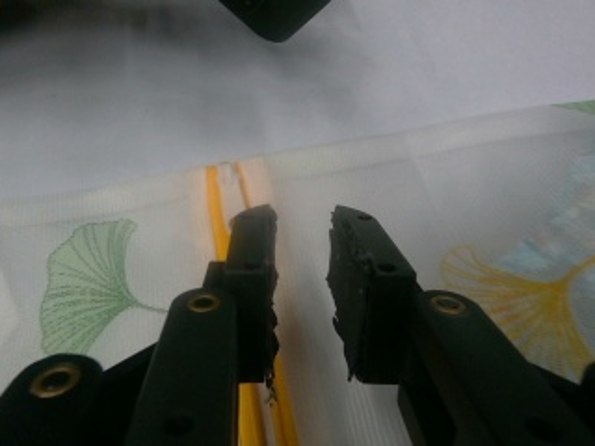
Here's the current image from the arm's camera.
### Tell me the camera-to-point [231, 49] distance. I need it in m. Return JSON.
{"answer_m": 0.18}

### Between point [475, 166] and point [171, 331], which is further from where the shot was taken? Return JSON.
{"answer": "point [475, 166]"}

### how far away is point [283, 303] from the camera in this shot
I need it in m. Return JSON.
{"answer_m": 0.13}

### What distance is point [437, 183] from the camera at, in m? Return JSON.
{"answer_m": 0.15}

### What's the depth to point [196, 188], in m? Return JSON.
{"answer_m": 0.15}

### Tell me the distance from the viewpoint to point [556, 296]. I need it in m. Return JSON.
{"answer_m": 0.13}

